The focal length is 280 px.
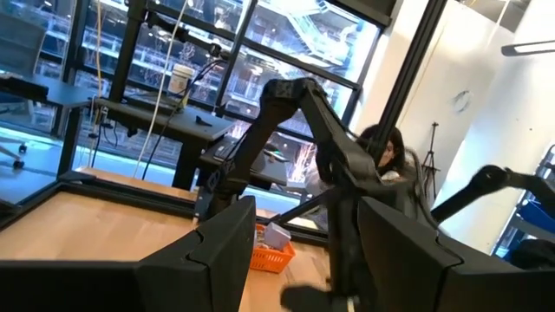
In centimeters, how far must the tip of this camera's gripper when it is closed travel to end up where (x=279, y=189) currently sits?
107.1

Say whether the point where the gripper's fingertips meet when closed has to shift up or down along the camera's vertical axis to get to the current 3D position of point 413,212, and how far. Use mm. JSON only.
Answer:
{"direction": "down", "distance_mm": 44}

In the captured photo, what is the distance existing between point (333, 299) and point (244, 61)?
3.47 m

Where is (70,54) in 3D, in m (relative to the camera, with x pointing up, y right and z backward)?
(1.123, -2.244, -2.975)

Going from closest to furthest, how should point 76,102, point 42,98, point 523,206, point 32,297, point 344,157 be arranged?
point 32,297, point 344,157, point 42,98, point 76,102, point 523,206

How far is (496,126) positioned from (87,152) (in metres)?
4.05

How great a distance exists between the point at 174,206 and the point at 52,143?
10.118ft

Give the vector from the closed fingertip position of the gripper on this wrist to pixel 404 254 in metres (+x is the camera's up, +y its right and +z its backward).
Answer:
(-0.006, 0.022, 0.037)

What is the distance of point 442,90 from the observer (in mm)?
3235

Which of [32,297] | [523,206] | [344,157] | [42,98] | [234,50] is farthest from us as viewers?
[523,206]

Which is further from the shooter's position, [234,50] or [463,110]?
[463,110]

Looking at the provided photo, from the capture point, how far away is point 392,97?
0.77 metres

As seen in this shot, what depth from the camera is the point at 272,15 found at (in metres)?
3.40

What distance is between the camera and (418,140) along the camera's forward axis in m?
3.35

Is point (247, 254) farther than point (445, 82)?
No

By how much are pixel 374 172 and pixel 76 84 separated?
3.69 m

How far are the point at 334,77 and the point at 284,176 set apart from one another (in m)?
2.75

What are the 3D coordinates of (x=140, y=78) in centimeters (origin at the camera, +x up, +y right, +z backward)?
(91.3, -157.9, -316.3)

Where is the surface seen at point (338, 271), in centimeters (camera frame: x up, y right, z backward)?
(-15.1, 7.8, -37.5)

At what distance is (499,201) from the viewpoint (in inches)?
119.72

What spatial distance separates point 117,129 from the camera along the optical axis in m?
1.30

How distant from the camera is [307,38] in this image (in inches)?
137.79

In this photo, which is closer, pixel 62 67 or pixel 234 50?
pixel 234 50

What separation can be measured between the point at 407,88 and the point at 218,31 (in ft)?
10.12

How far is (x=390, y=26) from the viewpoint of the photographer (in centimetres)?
339.2

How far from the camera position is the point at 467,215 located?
314.0cm

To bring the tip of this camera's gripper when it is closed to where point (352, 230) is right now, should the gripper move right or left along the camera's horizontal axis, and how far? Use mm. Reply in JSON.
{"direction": "right", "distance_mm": 87}
